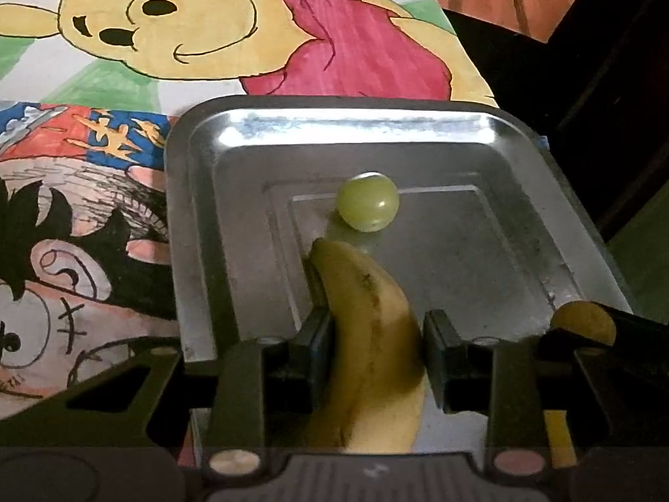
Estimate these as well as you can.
Q1. If you set aside whichever of the banana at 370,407 and the green grape at 366,200 is farther from the camera, is the green grape at 366,200 what remains?
A1. no

Q2. If the arm drove the camera straight at either of the green grape at 366,200 or the banana at the same speed, which would leave more time to stop before impact?
A2. the green grape

